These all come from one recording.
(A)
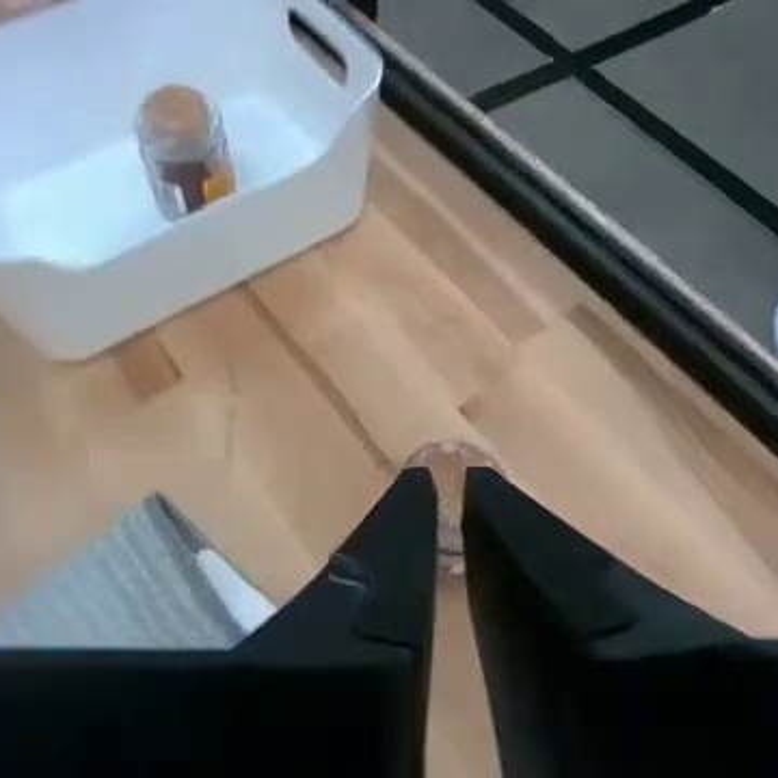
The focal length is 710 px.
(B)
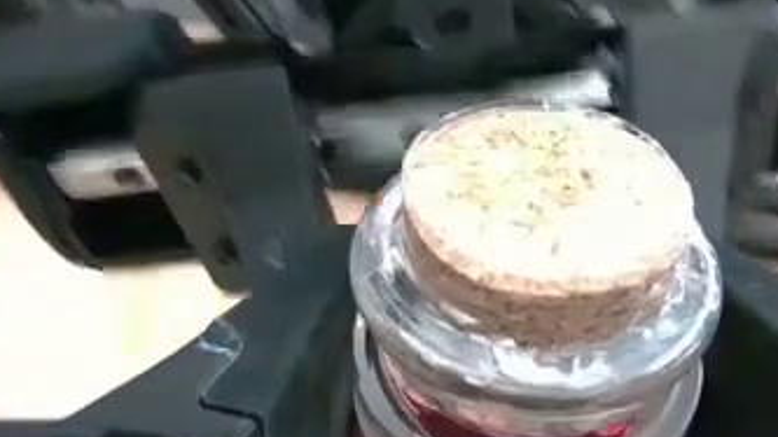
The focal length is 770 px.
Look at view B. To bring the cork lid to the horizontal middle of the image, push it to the left.
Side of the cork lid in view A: left.
